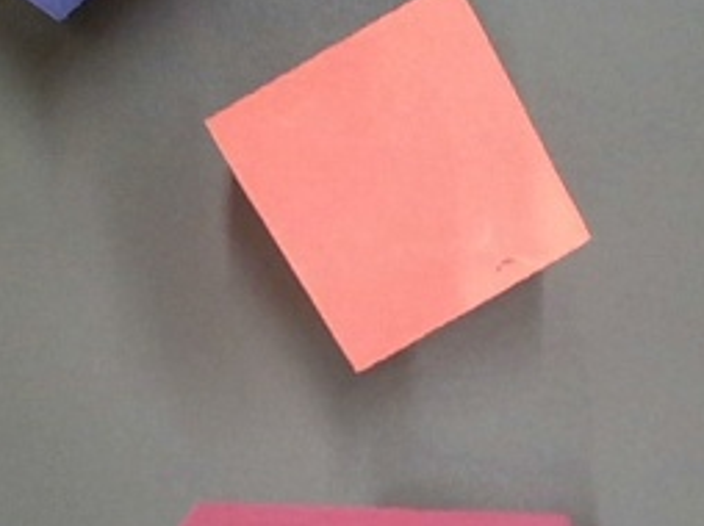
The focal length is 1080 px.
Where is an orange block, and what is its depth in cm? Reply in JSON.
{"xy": [394, 164], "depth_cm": 22.5}
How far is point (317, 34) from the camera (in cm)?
27.8
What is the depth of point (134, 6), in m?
0.273
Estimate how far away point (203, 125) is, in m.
0.279
